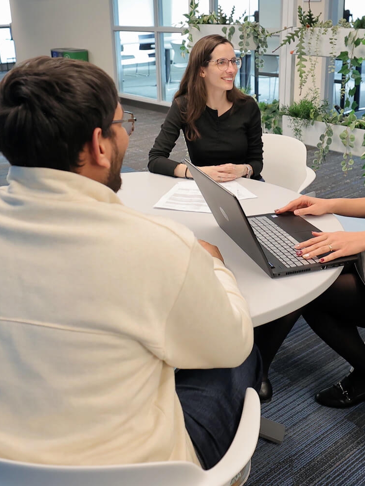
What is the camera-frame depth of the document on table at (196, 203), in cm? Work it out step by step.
Opposite edges: (162, 196), (255, 197)
Real size parallel to the image plane ≈ 32.9 cm
Size in the image = sqrt((255 - 162)^2 + (197 - 196)^2) = 93 px
Focal length ≈ 560 px
Distance = focal length * real size / size in the image = 560 * 32.9 / 93 = 198.1 cm
